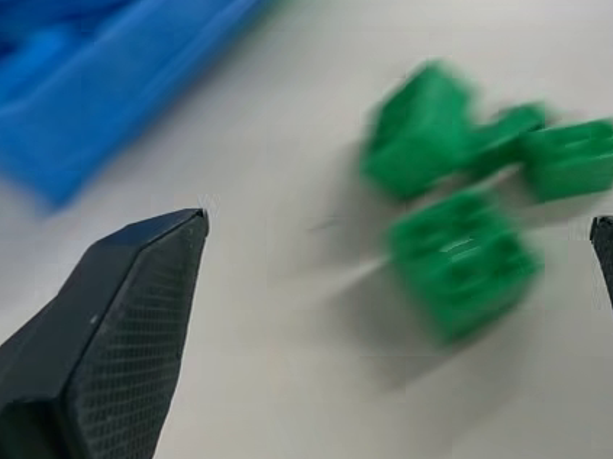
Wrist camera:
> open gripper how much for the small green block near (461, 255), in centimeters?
roughly 3.2 cm
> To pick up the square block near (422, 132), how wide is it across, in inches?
Looks like 1.7 in.
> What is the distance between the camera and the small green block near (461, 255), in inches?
Looks like 5.9 in.
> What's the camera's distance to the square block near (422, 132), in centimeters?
It's about 16.6 cm away.
